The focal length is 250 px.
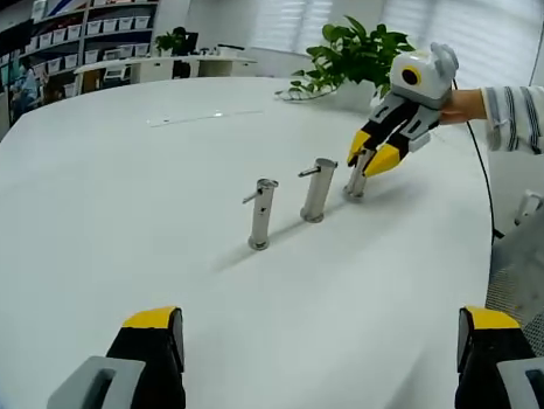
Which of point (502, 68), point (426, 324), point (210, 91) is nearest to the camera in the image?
point (426, 324)

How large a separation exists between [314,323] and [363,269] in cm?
7.6

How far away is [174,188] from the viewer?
0.272 meters

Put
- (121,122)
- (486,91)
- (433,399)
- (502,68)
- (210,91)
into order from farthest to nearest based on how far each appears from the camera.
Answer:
1. (502,68)
2. (210,91)
3. (121,122)
4. (486,91)
5. (433,399)

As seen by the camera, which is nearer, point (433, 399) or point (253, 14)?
point (433, 399)

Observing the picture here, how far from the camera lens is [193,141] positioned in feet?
1.269

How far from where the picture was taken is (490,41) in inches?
45.69

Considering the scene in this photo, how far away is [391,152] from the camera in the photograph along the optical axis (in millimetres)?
252

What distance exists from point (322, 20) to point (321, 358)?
10.984ft

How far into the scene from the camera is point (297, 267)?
0.670 ft

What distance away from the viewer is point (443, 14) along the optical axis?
1.403 metres

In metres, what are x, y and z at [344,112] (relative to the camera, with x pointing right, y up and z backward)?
(0.237, 0.311, -0.766)

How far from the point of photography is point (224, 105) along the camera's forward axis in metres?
0.602

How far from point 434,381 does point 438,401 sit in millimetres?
17

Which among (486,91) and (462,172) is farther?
(462,172)

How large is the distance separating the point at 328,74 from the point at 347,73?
2.59 inches

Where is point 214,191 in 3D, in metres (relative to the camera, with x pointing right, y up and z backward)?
(-0.067, 0.015, -0.280)

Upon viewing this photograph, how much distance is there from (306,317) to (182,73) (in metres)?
3.753

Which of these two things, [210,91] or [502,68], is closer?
[210,91]

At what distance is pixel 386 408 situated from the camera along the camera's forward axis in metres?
0.104

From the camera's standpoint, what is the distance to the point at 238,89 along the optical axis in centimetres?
82.3

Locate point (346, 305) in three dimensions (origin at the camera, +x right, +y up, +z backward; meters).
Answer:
(0.055, -0.079, -0.175)

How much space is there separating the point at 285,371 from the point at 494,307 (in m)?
0.234
